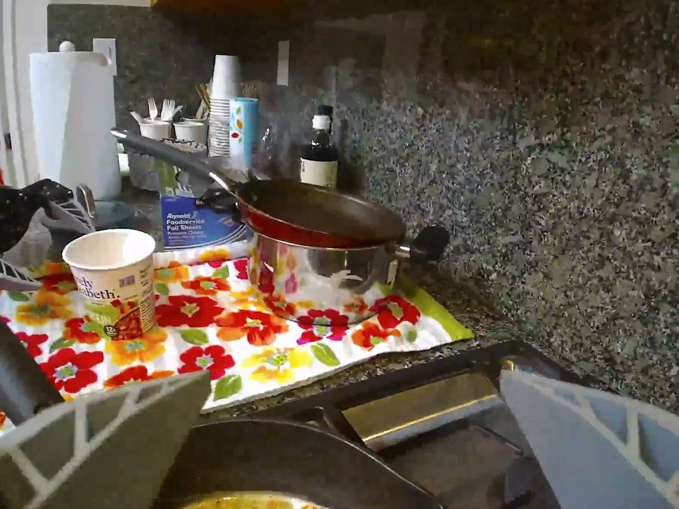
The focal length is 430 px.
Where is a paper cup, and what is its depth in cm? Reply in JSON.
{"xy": [123, 288], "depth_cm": 40.5}
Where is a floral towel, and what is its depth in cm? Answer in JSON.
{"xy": [217, 325], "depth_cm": 47.6}
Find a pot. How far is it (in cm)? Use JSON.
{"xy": [299, 280], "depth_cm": 46.6}
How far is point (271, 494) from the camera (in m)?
0.21
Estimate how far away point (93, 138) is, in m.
0.75
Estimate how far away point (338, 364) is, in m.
0.43
